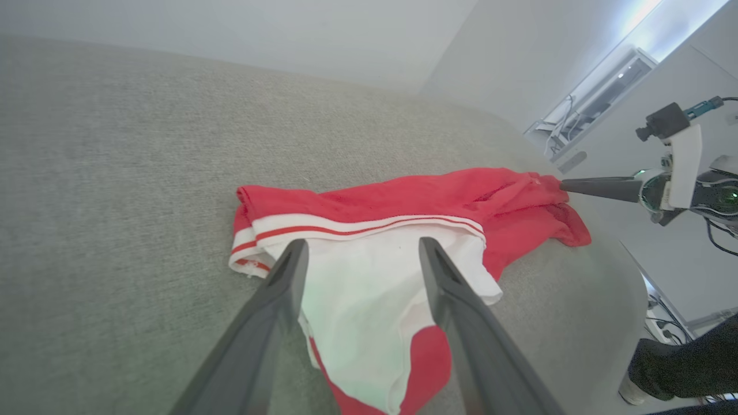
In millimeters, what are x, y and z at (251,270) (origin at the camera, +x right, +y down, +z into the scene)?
(-66, 41, 156)

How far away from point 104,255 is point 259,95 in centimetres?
19.2

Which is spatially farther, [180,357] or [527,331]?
[527,331]

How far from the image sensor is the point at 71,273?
12.3cm

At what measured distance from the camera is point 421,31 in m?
0.64

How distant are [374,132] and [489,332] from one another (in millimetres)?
282

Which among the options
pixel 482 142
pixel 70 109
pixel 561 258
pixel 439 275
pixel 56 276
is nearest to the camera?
pixel 439 275

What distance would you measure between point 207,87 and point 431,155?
0.813 ft

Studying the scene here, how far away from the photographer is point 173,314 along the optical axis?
0.13m

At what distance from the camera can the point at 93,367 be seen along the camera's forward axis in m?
0.11

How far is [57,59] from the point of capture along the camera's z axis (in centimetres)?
20.0

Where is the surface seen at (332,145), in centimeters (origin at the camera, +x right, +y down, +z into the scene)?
(-3.7, -4.9, 27.2)

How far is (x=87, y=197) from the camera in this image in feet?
0.48

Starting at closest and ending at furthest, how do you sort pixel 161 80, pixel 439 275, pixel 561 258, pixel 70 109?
pixel 439 275 < pixel 70 109 < pixel 161 80 < pixel 561 258

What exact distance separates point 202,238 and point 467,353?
15.2 cm

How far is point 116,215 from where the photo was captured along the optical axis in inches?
5.77

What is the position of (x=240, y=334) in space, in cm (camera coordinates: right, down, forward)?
(-3.0, 3.2, 6.5)

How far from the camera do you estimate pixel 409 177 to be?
0.27 metres

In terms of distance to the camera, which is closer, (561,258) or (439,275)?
(439,275)

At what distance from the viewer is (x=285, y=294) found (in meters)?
0.08

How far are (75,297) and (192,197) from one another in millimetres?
73

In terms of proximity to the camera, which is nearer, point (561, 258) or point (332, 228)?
point (332, 228)

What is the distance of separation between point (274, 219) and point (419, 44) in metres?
0.65
